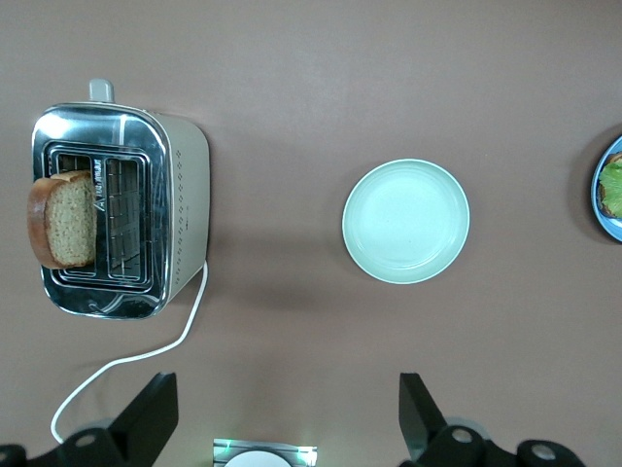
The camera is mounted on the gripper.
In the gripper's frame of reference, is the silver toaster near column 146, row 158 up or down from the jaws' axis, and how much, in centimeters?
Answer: It's 12.7 centimeters up in the gripper's frame.
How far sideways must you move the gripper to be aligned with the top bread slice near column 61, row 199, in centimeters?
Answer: Probably 25.8 centimeters left.
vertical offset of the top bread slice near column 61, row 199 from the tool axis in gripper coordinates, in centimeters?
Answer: It's 8.2 centimeters up in the gripper's frame.
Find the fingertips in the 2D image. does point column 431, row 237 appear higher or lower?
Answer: Point column 431, row 237 is higher in the 2D image.
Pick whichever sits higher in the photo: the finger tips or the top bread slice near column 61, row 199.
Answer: The top bread slice near column 61, row 199 is higher in the photo.
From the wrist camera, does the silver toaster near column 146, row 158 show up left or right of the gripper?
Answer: Confirmed: left.
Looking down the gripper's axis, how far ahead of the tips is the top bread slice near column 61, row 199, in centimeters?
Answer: It's 24.0 centimeters.
